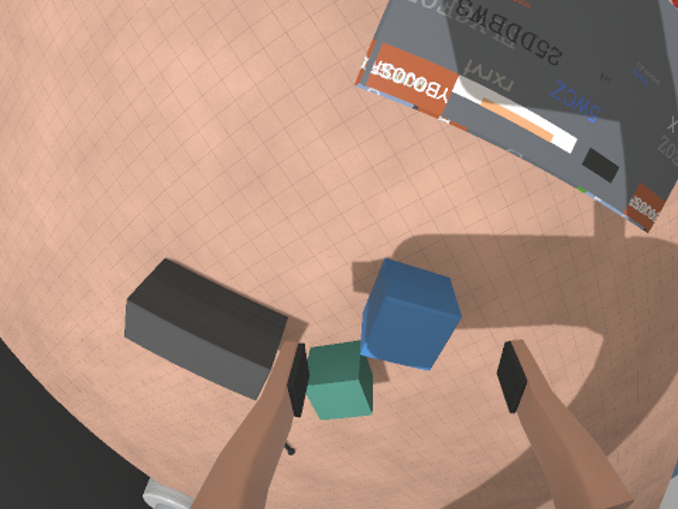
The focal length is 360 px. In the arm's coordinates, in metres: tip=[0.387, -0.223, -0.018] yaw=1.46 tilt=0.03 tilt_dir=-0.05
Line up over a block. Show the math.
Block: pixel (408, 316)
Where the gripper would land: (401, 313)
Gap right in the image: about 0.003 m
Gap up in the image: about -0.002 m
Image right, in the arm's axes = (cos(yaw), sin(yaw)) = (cos(1.46), sin(1.46)) = (0.111, 0.994)
Image up, in the arm's axes = (-sin(yaw), cos(yaw)) = (-0.994, 0.111)
Move = gap right * image right + gap up * image up = 0.003 * (0.111, 0.994) + (-0.002) * (-0.994, 0.111) = (0.002, 0.003) m
New position = tip + move = (0.387, -0.223) + (0.002, 0.003) = (0.389, -0.220) m
Distance to move = sqrt(0.002^2 + 0.003^2) = 0.004 m
Lined up before moving (within 0.02 m)? 0.004 < 0.02, so yes
